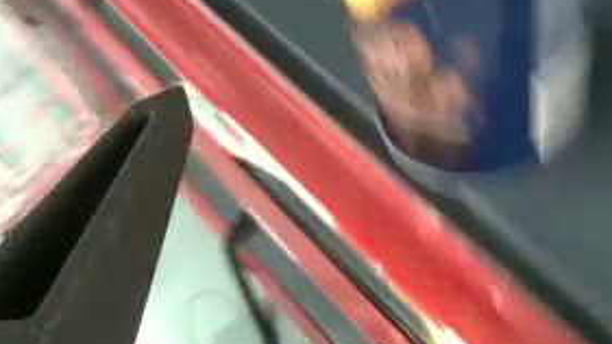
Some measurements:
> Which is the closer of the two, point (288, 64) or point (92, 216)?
point (92, 216)
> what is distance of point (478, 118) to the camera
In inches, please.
6.8
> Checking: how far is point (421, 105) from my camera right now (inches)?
6.8
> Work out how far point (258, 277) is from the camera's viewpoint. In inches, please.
48.1
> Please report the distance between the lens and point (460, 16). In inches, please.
5.6
